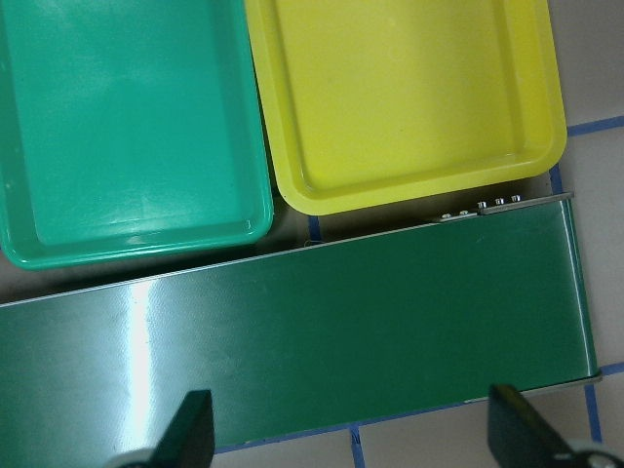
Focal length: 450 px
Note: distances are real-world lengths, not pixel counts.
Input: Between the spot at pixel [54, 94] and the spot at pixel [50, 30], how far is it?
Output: 5.9 centimetres
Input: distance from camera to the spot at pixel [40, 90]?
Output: 42.4 centimetres
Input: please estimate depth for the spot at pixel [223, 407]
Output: 37.6 centimetres
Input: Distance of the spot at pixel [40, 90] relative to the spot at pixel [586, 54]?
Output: 51.9 centimetres
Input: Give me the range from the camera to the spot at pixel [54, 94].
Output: 42.4 centimetres
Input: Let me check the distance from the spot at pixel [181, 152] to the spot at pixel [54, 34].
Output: 16.2 centimetres
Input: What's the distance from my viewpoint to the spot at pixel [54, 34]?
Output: 42.1 centimetres
